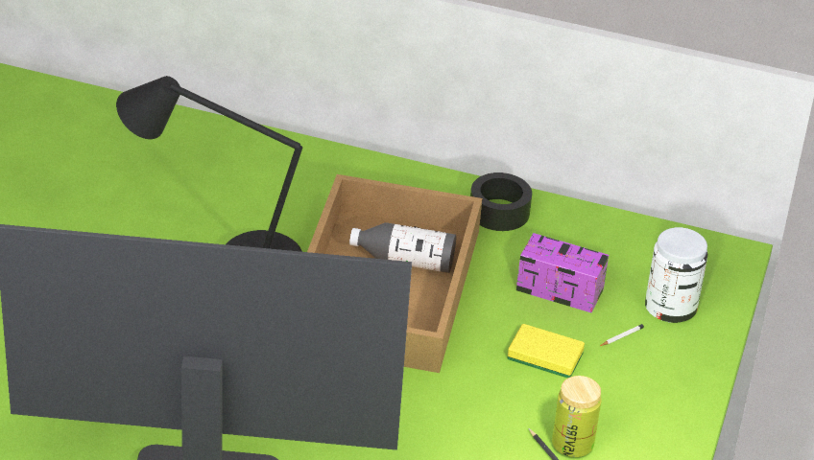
How far is the jar at pixel (577, 416) located from the sponge at pixel (545, 351)? No need to be exact. Reply in plain English.

A string stretched from the jar at pixel (577, 416) to the sponge at pixel (545, 351) would measure 23 cm.

Straight-line distance, the box at pixel (562, 272) to the bottle at pixel (408, 245)? No need to be exact. Reply in plain English.

The estimated distance from the bottle at pixel (408, 245) to the box at pixel (562, 272) is 27 cm.

Checking: how far is the surface at (228, 333) from my camera right now? No need to be exact. Reply in plain English.

In this image, the depth of the surface at (228, 333) is roughly 289 cm.

Is the sponge at pixel (545, 351) in excess of 150 cm from the lens? Write 1 for yes and 0 for no.

1

How far into the scene is the box at pixel (562, 272), counting from the camera? No need to be exact. Reply in plain English.

From where the picture was taken, the box at pixel (562, 272) is about 345 cm away.

Could you work out the distance between the surface at (78, 47) and the surface at (228, 333)? No need to be exact. Reply in plain English.

A string stretched from the surface at (78, 47) to the surface at (228, 333) would measure 129 cm.

Out of the surface at (78, 47) and the jar at pixel (577, 416), which one is the farther away? Reply in plain English.

Between the surface at (78, 47) and the jar at pixel (577, 416), the object deeper in the scene is the surface at (78, 47).

Camera distance of the bottle at pixel (408, 245)? No need to be exact. Reply in plain English.

The estimated depth of the bottle at pixel (408, 245) from the camera is 350 cm.

